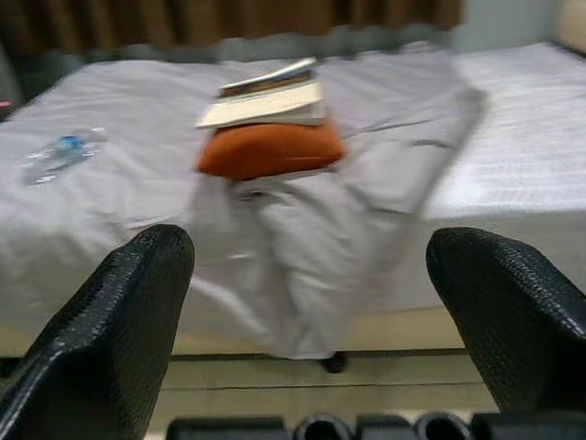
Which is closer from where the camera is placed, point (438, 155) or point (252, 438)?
point (252, 438)

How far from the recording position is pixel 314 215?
0.61 m

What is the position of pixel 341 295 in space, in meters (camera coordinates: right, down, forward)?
(0.071, 0.111, 0.611)

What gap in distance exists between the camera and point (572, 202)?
25.18 inches

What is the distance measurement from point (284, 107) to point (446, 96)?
0.40 metres

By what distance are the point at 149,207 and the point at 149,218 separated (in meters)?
0.03

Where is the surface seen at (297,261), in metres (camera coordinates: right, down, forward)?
(0.006, 0.060, 0.605)

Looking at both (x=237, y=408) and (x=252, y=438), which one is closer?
(x=252, y=438)

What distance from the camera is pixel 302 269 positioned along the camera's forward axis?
1.982 ft

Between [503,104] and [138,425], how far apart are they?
1.05m

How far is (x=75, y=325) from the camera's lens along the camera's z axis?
0.06 meters

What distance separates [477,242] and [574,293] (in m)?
0.02

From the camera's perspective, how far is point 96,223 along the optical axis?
676mm

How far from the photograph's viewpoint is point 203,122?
64.0cm

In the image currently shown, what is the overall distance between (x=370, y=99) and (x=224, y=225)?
0.54 m

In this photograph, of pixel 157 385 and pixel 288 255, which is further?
pixel 288 255

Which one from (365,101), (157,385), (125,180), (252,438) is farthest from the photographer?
(365,101)

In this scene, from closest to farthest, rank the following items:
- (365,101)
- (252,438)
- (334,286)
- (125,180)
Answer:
1. (252,438)
2. (334,286)
3. (125,180)
4. (365,101)

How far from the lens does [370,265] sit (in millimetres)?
611

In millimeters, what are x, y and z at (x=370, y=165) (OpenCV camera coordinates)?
(125, -88, 665)

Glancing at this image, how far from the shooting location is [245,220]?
66.7 cm

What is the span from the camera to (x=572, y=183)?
668 millimetres

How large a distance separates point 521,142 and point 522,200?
0.638 feet
